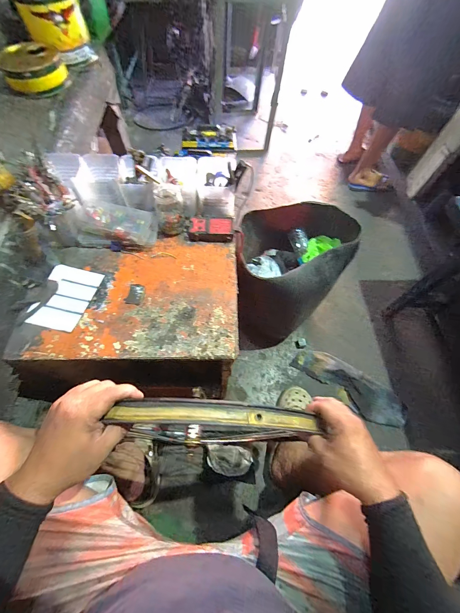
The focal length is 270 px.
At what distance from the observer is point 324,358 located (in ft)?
3.27

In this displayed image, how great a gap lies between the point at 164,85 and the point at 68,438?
6.865 ft

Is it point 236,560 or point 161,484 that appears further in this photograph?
point 161,484

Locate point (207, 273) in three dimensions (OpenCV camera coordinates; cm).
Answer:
(-5.0, -7.4, 61.0)

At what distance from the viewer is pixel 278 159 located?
5.114 feet

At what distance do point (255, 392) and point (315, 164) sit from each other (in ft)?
4.38

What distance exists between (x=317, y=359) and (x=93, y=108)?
1.13 meters

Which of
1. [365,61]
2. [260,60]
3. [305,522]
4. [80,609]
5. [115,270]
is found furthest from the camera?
[260,60]

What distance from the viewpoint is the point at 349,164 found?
1536mm

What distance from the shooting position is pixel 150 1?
145.2 centimetres

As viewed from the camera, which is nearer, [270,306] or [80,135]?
[80,135]

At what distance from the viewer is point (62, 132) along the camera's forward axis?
0.72 meters

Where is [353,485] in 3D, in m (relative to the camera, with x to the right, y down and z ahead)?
(0.163, 0.236, 0.356)

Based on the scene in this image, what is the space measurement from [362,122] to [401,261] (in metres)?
0.78

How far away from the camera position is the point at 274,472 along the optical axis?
784mm

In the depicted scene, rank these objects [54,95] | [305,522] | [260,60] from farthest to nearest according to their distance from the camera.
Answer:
1. [260,60]
2. [54,95]
3. [305,522]

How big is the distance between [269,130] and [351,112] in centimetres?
84.4

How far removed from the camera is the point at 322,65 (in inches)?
81.46

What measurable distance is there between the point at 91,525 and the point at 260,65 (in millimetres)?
2086

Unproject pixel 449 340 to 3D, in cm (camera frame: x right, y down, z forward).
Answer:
(86.0, 13.3, 106.2)

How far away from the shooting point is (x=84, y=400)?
31.7 centimetres

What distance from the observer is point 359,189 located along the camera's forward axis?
1.44m

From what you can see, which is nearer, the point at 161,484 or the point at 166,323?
the point at 166,323
